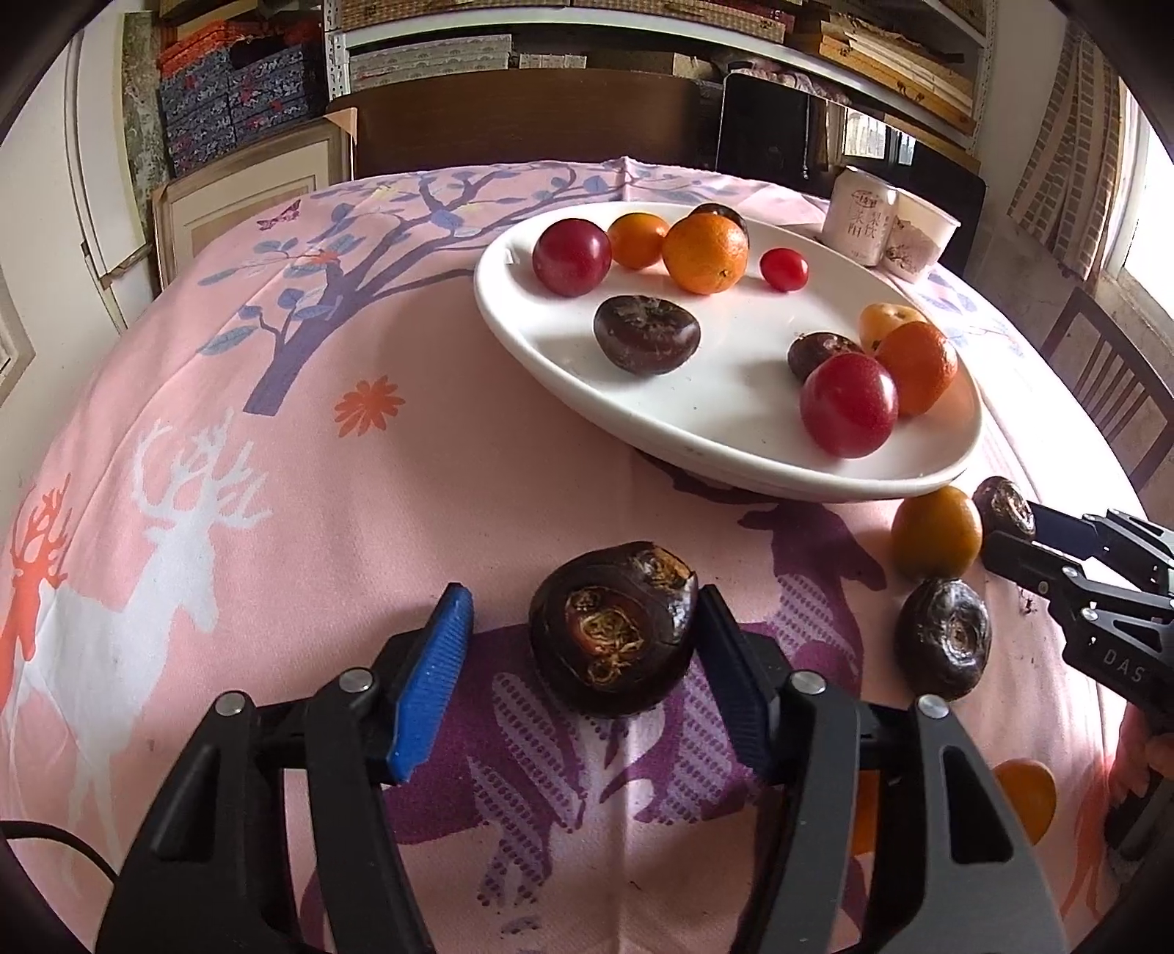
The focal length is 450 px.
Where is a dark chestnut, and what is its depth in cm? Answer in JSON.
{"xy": [609, 617], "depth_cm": 10.2}
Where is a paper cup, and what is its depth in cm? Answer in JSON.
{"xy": [923, 230], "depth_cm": 27.8}
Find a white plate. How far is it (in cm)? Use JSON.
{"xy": [723, 415], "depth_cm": 16.6}
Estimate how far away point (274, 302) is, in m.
0.230
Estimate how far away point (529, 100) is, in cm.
75.7
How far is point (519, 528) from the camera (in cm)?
14.1
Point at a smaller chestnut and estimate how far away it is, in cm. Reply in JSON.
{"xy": [813, 349], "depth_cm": 17.1}
